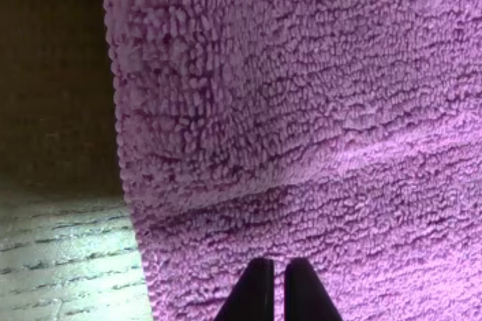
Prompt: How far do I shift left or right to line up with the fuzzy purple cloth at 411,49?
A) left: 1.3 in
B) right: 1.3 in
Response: B) right: 1.3 in

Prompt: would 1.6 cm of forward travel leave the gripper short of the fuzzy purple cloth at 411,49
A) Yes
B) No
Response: A) Yes

